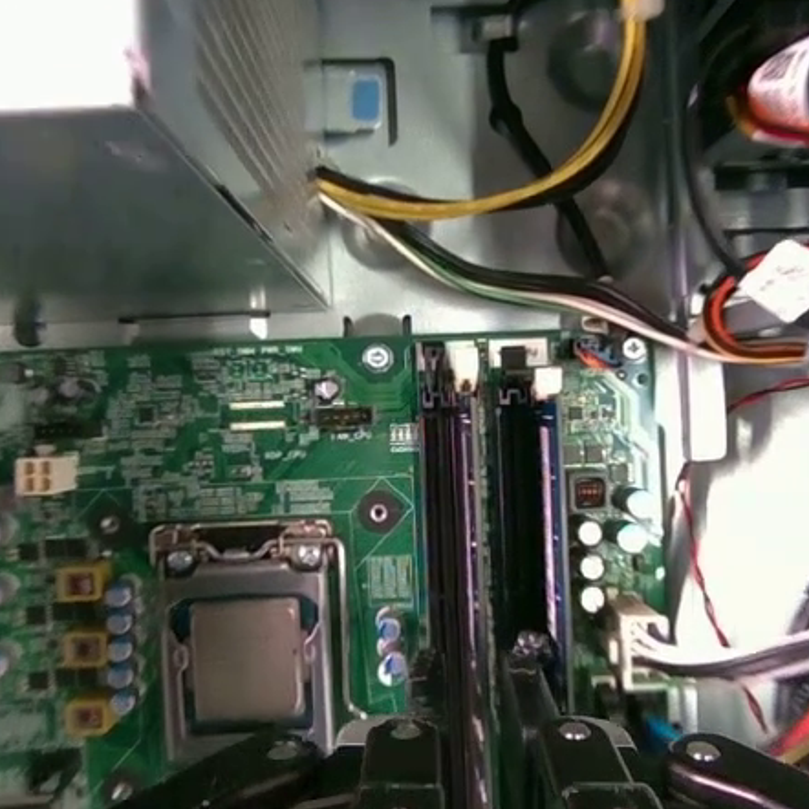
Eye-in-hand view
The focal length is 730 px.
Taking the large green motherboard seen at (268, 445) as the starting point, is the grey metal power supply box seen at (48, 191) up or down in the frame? up
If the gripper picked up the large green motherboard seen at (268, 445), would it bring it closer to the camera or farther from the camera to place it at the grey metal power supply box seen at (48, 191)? closer
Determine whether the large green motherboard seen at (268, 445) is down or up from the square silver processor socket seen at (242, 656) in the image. up
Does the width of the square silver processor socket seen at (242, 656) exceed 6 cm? no
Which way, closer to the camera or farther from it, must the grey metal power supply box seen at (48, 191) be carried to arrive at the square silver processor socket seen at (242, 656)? farther
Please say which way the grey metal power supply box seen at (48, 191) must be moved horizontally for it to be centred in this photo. right
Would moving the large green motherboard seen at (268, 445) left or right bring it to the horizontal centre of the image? right
